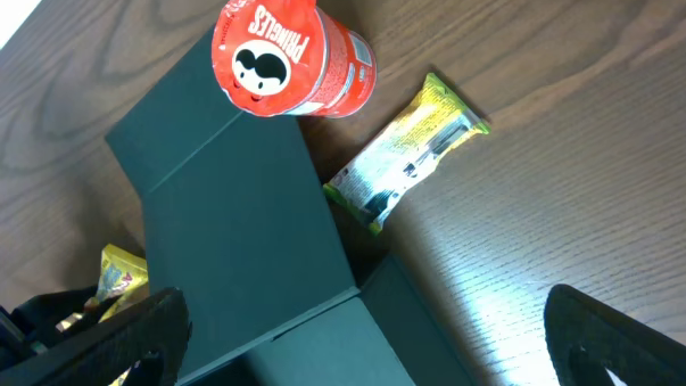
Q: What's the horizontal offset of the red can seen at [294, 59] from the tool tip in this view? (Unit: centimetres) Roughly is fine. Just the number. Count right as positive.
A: -4
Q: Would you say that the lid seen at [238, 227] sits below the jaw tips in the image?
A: no
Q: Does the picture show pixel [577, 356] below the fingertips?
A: yes
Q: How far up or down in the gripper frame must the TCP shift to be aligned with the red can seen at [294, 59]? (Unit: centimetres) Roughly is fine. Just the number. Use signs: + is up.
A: +5
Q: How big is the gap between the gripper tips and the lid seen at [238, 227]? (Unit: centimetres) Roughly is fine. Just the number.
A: 21
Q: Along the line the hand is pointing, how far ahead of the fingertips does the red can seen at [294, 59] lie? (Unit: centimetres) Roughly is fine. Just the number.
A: 13
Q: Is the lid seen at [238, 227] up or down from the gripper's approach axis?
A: down
